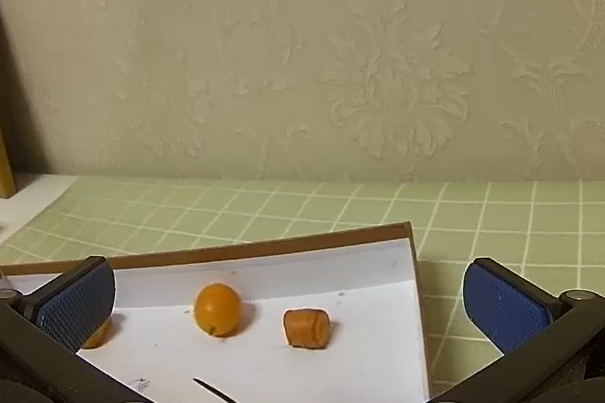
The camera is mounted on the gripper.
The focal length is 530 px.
- Is the smooth round orange fruit at pixel x=217, y=305's width under 0.07 meters? Reply YES or NO.
- YES
